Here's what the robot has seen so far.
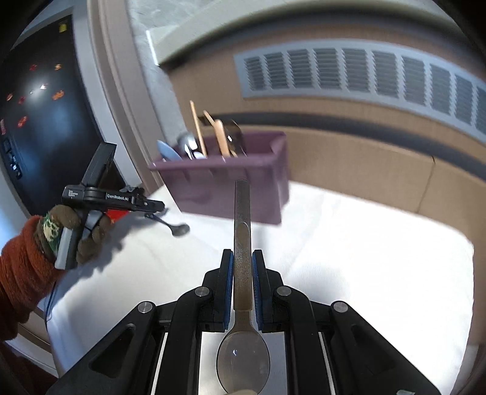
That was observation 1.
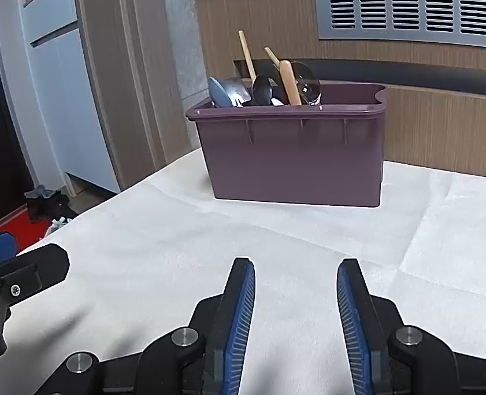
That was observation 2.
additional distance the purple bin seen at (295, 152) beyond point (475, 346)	15.0 centimetres
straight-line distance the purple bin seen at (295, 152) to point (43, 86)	146.9 centimetres
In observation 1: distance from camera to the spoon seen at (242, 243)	12.2 centimetres
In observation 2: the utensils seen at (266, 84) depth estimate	37.1 centimetres
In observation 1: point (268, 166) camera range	17.5 centimetres
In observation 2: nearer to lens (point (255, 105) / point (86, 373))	Point (86, 373)
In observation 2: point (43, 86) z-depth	135.5 centimetres
